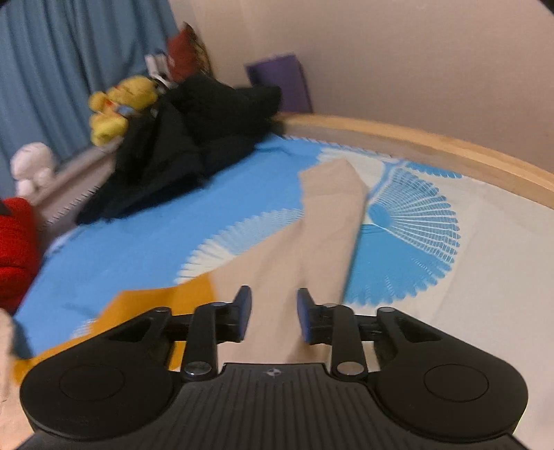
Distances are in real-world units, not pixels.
### how far away is the point at (355, 432) from the point at (127, 50)
Spell it out.
eighty-three inches

### Which one's nearer, the point at (214, 183) or the point at (372, 236)?
the point at (372, 236)

### How much distance separates the camera from the point at (224, 142)? Spell it out.
twenty-five inches

### Looking at this photo, what's the depth of the point at (387, 135)? Spell it out.
eighteen inches

### What's the distance to the point at (127, 50) from the camera position? Spell it out.
forty-nine inches

### Which is the more faraway one, the point at (411, 195) or the point at (355, 432)?
the point at (411, 195)

